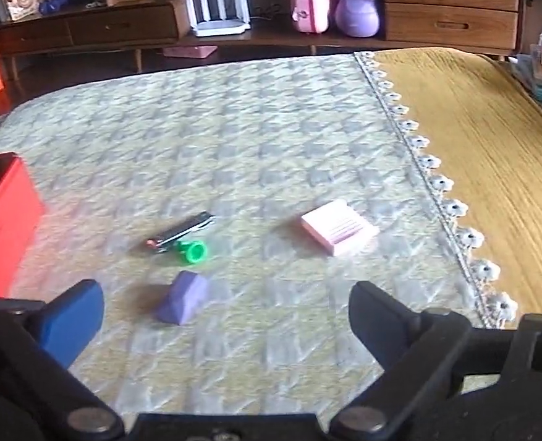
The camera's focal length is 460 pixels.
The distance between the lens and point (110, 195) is 41.1 cm.
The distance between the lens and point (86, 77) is 200.4 cm.
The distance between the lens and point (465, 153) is 41.1 cm.
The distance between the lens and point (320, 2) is 156.1 cm.
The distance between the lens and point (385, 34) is 154.4 cm.
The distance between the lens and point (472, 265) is 30.2 cm.
